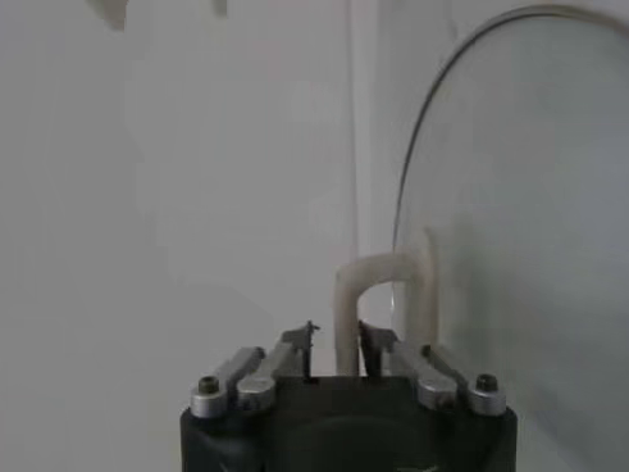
The distance between the lens and pixel (x=437, y=399) is 6 in.
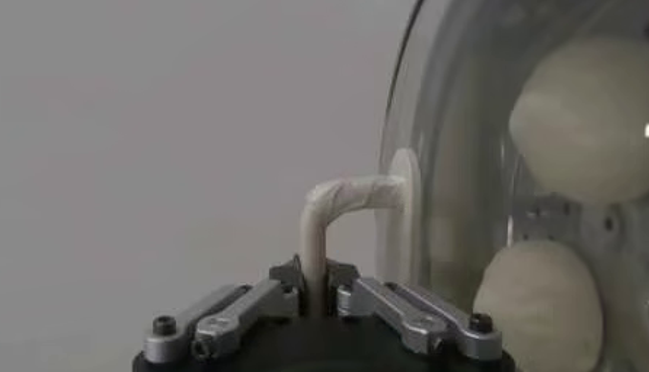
The distance between the lens and pixel (x=213, y=193) is 19 in.
